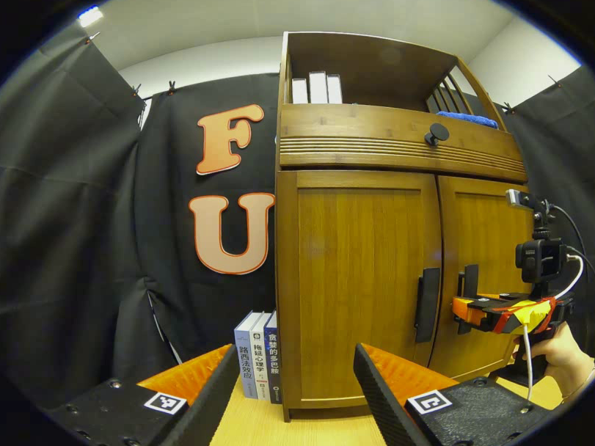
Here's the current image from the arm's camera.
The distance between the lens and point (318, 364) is 33.4 centimeters.
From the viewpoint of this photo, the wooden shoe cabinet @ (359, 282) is 34.7 centimeters away.
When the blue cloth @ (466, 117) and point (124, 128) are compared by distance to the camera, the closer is the blue cloth @ (466, 117).
